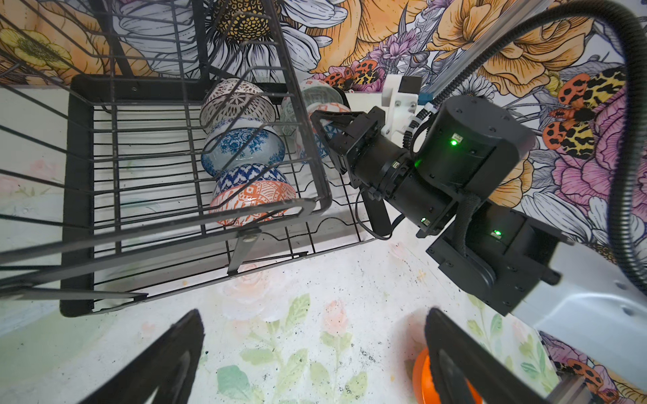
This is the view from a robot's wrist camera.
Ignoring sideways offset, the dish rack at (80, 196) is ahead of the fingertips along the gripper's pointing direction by 0.181 m.
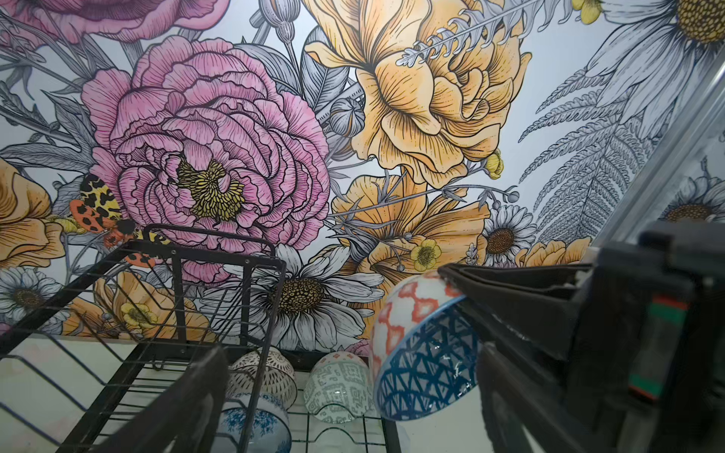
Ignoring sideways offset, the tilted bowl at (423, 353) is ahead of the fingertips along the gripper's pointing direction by 0.075 m.
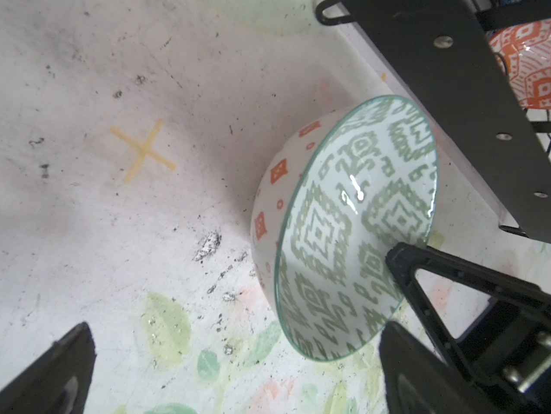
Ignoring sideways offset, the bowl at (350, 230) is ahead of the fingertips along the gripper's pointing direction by 0.090 m.
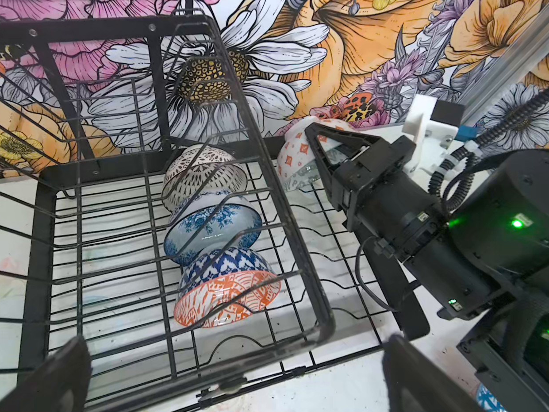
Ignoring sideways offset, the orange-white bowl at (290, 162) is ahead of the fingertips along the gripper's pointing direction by 0.256 m.
